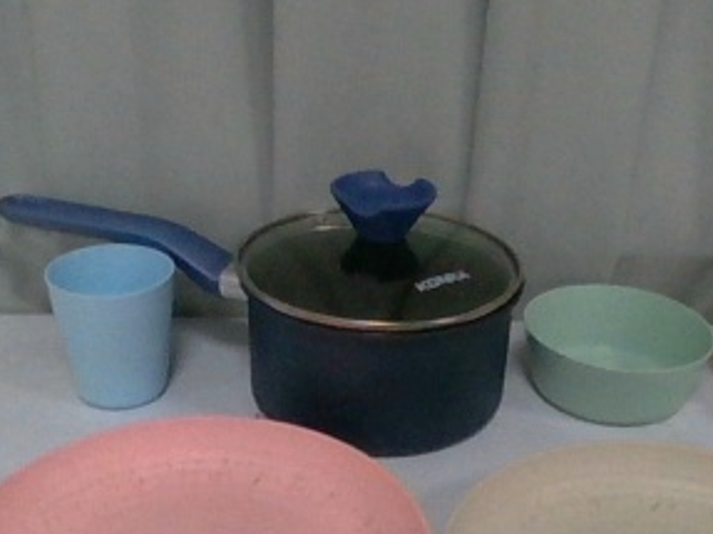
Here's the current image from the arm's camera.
Let me know how far beyond the spot at pixel (142,376) the spot at pixel (662,271) sits along the viewing direction. (in centimeters) Return JSON.
Answer:
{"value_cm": 11.6}
What's the distance to the spot at pixel (604,254) from the camera position? (in centimeters) Return JSON.
Answer:
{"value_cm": 69.4}
How far off is the spot at pixel (222,177) from the spot at pixel (142,376)? (in centimeters) Return JSON.
Answer:
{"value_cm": 14.1}
how far away is the spot at pixel (396,207) from the camera in this shot
(in centimeters) Return JSON.
Answer:
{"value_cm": 56.4}
depth of the spot at pixel (197,396)
(in centimeters) Return JSON.
Answer:
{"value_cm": 62.4}
Checking: how far is the spot at pixel (222,177) from my camera right now? (in centimeters) Return JSON.
Answer:
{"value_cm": 65.3}
